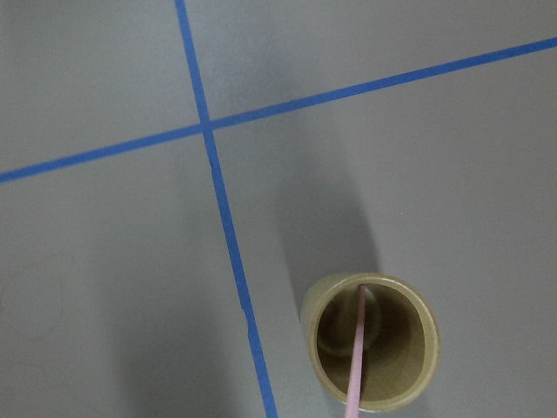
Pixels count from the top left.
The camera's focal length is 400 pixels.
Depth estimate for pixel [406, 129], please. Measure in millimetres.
398

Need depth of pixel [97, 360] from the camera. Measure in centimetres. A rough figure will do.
37

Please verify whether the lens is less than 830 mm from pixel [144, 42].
Yes.

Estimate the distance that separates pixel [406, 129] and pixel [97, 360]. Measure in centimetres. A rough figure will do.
37

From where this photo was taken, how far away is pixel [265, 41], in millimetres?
417

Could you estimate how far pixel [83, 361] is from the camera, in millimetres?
372

